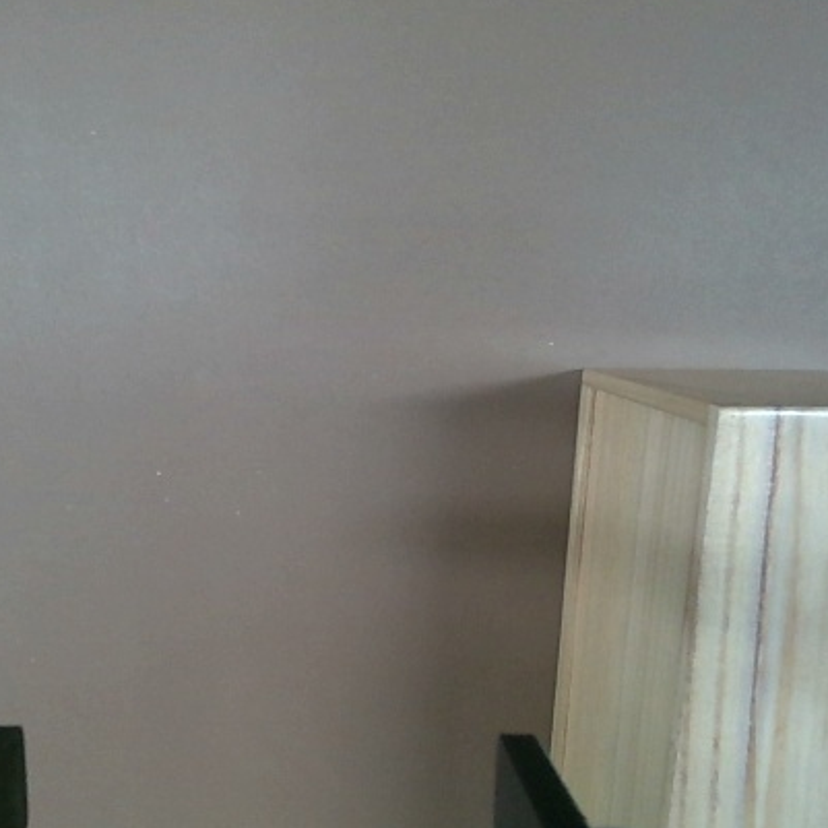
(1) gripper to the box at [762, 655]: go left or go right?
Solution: I'd say right.
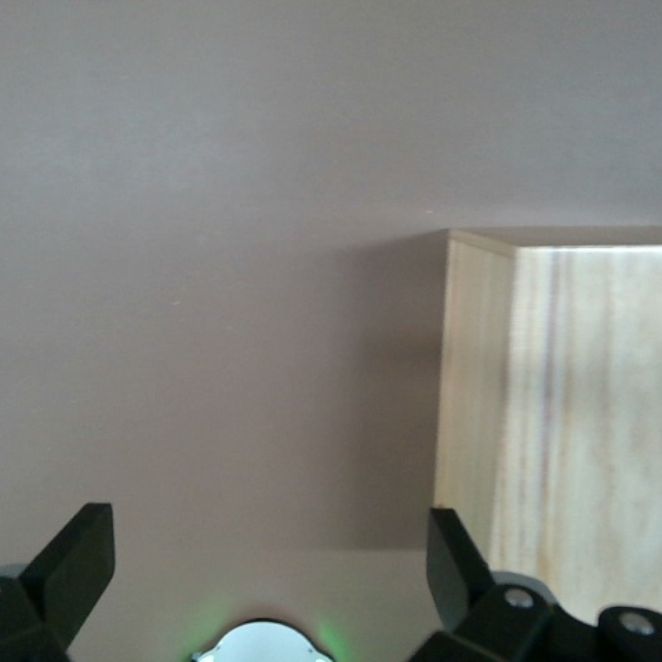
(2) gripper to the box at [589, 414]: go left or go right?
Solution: I'd say right.
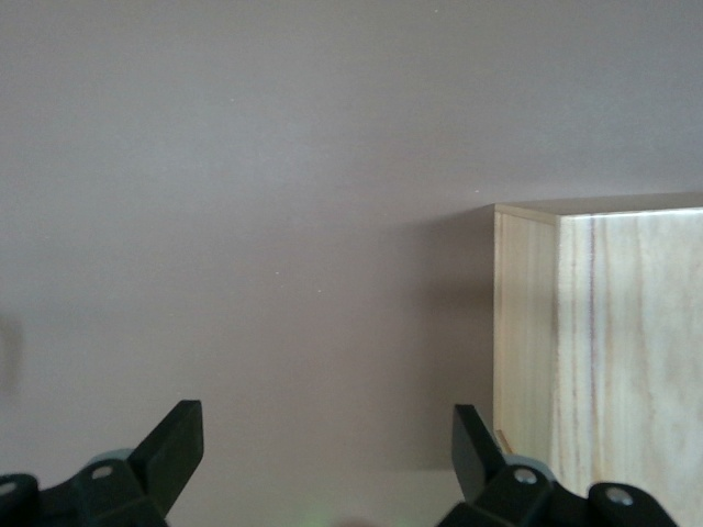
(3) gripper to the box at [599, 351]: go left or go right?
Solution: I'd say right.
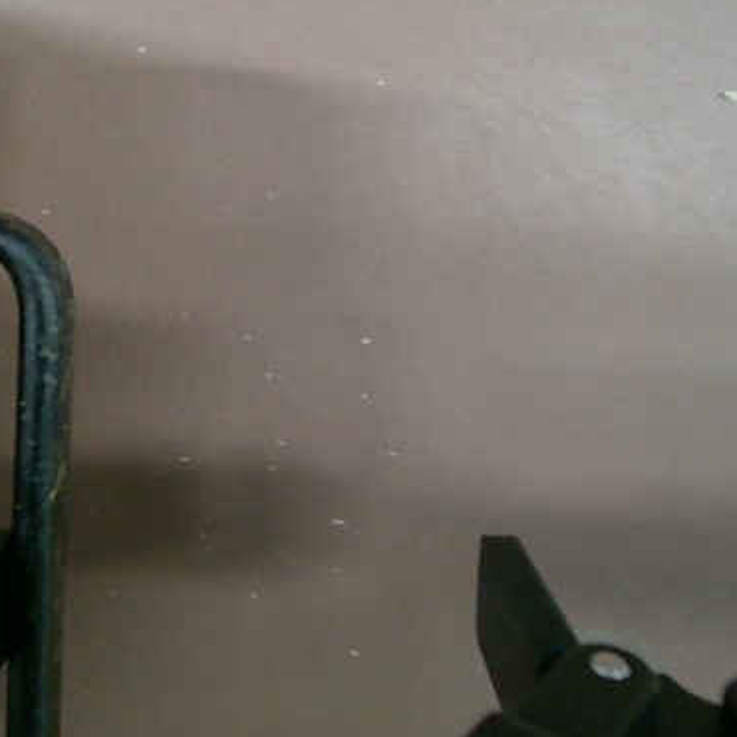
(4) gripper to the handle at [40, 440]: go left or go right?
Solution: I'd say left.
